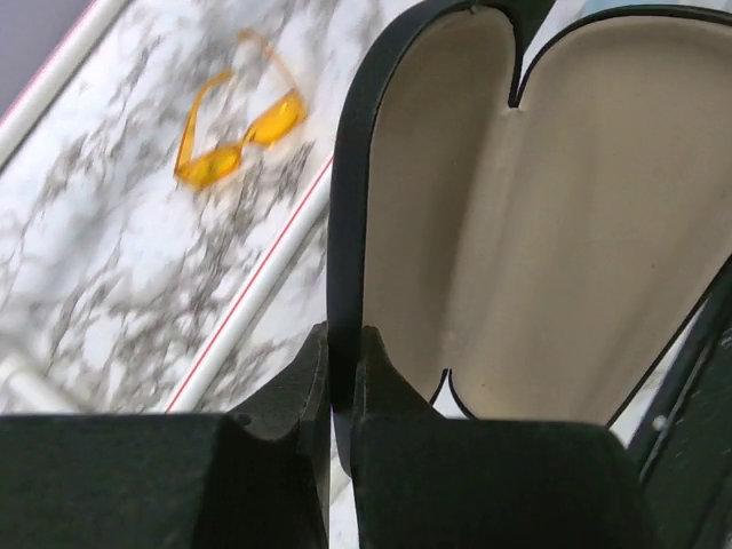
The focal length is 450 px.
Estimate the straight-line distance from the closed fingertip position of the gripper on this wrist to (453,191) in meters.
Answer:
0.057

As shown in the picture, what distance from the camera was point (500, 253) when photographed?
155mm

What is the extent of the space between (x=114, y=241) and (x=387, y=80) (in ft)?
1.556

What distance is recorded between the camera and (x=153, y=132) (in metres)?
0.498

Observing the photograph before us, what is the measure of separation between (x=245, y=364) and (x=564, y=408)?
0.314m

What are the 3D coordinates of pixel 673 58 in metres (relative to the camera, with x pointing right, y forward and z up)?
(0.068, 0.099, 0.049)

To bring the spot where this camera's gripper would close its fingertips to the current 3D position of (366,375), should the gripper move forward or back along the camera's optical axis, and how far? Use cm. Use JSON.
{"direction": "back", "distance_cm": 4.9}

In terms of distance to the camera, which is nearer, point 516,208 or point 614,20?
point 614,20

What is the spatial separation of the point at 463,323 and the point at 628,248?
2.60 inches

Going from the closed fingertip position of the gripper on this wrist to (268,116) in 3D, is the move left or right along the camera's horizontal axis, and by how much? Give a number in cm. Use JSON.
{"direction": "left", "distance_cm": 9.0}

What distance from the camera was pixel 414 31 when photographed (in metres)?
0.090

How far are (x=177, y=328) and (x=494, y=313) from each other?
359 mm

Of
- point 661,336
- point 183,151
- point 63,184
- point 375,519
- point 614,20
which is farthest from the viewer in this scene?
point 63,184

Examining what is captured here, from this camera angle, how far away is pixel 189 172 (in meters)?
0.438

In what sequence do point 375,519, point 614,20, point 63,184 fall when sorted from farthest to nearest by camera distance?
1. point 63,184
2. point 614,20
3. point 375,519

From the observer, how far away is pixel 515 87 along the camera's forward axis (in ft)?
0.402

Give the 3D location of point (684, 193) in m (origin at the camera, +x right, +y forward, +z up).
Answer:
(0.079, 0.111, 0.022)

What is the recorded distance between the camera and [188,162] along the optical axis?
0.430 metres

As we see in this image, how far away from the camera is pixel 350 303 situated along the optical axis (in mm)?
108

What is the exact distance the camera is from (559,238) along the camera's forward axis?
0.138 meters

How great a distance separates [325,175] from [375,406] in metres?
0.355

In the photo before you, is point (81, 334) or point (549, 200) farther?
point (81, 334)

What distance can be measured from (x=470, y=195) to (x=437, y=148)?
0.083 feet

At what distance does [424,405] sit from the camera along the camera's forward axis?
0.083 m

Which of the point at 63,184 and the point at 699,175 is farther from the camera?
the point at 63,184

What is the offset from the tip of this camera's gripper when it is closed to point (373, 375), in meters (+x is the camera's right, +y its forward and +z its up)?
(0.008, -0.049, -0.002)

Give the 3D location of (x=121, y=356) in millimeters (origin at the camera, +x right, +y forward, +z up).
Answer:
(-246, 442, -76)
